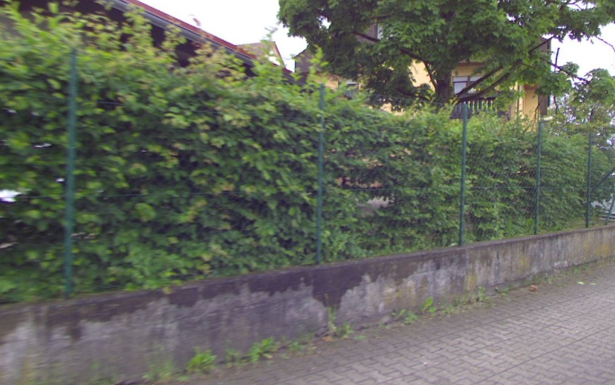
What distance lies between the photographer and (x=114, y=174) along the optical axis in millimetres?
3919

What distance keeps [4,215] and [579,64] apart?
12.6m

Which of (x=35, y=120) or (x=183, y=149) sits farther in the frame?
(x=183, y=149)

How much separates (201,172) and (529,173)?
6.42 m

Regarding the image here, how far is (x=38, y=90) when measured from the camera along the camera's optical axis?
3.73 m

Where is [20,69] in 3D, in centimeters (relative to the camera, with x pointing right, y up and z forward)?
(-187, 77, 360)

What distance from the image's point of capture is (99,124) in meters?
3.89

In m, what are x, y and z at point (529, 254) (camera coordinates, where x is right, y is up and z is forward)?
(2.95, -0.80, 7.10)

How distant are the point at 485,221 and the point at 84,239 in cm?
540

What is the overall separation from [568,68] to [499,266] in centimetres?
806

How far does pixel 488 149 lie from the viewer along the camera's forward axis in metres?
7.48

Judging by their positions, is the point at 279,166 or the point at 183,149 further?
the point at 279,166

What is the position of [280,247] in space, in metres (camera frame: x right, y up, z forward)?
(-0.25, -0.51, 5.20)

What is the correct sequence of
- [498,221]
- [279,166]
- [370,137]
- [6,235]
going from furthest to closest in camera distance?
1. [498,221]
2. [370,137]
3. [279,166]
4. [6,235]

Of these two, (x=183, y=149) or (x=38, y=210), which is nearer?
(x=38, y=210)

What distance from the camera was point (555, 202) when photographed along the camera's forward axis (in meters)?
8.55

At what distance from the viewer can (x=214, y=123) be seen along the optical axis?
4.55 meters

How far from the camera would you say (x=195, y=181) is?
4371mm

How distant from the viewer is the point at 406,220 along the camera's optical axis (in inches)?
250

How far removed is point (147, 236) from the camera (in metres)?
4.27

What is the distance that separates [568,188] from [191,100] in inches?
300

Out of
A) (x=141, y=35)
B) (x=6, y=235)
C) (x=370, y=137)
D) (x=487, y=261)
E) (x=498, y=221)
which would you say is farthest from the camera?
(x=498, y=221)

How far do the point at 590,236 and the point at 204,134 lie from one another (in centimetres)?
697
